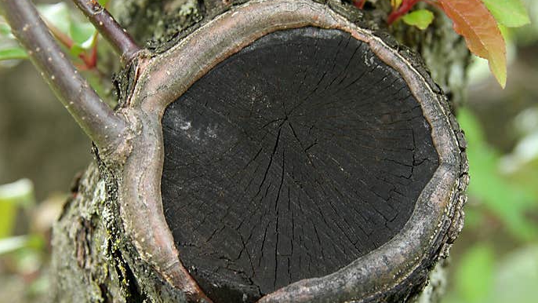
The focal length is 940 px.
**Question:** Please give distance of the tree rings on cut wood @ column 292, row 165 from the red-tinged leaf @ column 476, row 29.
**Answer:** Approx. 0.083 meters

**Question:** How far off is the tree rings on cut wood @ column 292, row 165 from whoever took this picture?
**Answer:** Approx. 0.329 meters

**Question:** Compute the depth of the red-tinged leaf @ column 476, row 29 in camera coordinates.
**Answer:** Approx. 0.338 meters

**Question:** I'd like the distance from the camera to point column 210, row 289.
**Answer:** Approx. 0.314 meters

